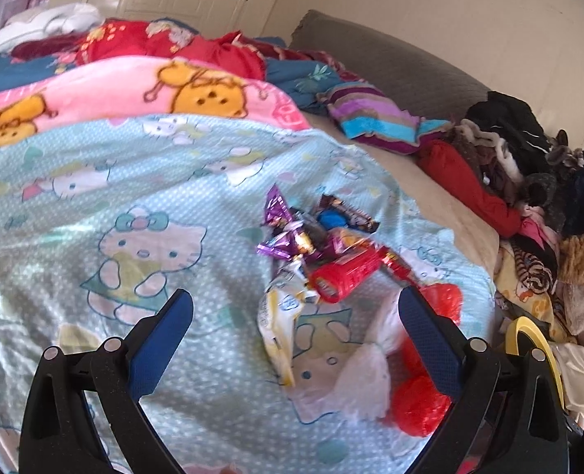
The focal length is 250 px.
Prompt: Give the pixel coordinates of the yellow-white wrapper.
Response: column 279, row 324

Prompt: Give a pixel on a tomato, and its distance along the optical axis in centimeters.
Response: Not in frame.

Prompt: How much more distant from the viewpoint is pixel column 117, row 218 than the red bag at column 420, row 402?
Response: 5.6 cm.

